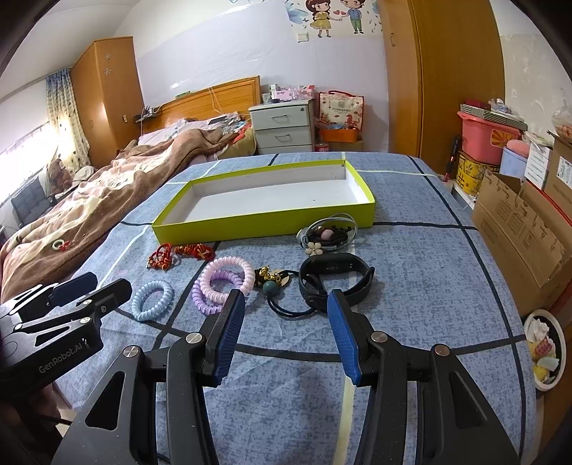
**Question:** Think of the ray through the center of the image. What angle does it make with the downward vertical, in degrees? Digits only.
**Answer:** 53

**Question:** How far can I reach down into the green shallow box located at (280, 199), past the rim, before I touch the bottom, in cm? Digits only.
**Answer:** 3.0

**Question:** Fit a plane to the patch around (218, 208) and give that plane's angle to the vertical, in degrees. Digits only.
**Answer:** 89

